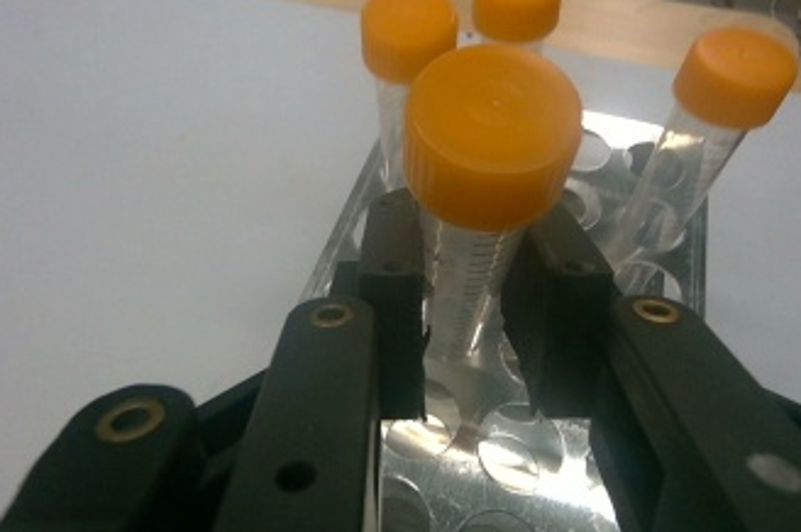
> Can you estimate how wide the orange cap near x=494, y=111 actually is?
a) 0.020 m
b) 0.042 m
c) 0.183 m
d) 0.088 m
a) 0.020 m
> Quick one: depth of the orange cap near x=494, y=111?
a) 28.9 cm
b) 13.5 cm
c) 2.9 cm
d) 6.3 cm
d) 6.3 cm
